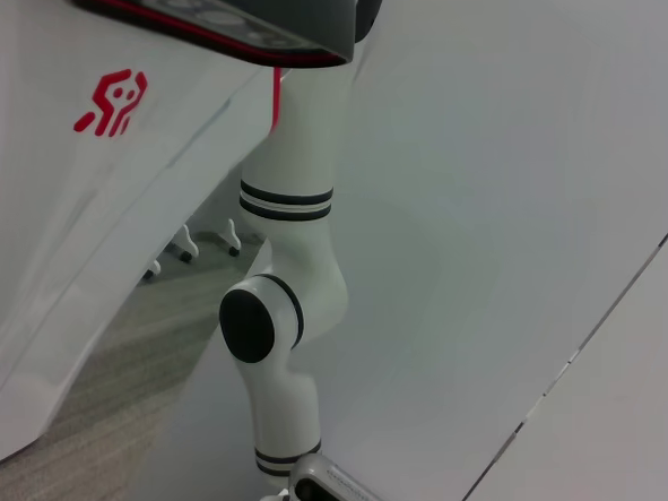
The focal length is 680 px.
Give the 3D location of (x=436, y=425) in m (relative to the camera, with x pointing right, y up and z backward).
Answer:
(0.130, -0.221, -0.861)

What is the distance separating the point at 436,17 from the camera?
30.97 inches

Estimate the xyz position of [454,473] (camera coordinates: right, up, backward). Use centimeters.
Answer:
(15.2, -28.0, -86.2)

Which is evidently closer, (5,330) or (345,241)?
(5,330)

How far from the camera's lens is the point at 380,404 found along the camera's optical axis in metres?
0.883

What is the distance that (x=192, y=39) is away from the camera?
24.9 centimetres

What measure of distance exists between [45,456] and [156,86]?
1.681 m

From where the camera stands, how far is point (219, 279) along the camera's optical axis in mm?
3109

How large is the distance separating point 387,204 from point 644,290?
306mm

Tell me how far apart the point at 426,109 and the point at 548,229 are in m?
0.198

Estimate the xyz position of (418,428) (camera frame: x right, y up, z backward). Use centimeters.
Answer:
(10.8, -22.6, -87.0)

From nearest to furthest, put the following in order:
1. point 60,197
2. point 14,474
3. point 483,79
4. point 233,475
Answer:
point 60,197 < point 483,79 < point 233,475 < point 14,474

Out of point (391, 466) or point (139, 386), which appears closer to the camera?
point (391, 466)

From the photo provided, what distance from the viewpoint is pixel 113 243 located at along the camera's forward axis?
13.41 inches

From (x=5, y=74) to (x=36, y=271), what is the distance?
0.107 metres

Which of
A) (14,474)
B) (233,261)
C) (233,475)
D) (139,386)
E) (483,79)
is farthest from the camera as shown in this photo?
(233,261)

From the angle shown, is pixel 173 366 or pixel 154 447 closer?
pixel 154 447

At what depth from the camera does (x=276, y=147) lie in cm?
47.4

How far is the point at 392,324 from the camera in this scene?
861mm

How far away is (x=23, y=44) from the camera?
0.214 metres

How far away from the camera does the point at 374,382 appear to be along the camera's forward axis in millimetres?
882

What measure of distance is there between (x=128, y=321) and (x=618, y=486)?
76.38 inches

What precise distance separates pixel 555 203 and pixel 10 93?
654mm
